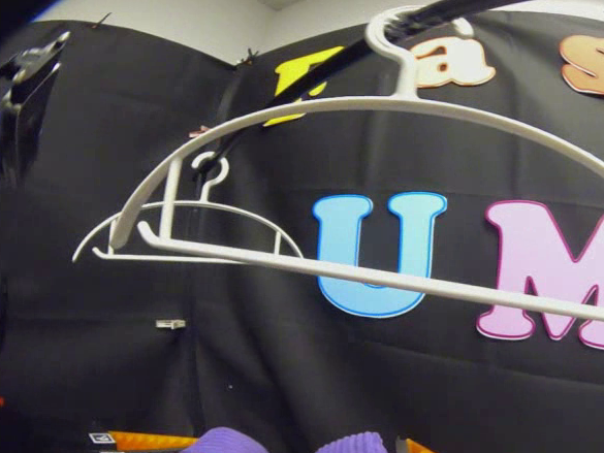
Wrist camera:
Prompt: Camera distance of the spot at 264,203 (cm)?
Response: The spot at 264,203 sits about 92.9 cm away.

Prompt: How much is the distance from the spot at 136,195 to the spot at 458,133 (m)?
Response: I'd say 0.647 m.

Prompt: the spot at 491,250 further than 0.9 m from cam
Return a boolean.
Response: False

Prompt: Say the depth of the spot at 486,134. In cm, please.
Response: I'd say 59.7 cm.

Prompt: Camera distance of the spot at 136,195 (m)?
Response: It's 0.211 m away.

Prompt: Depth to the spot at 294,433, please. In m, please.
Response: Estimated at 0.725 m.

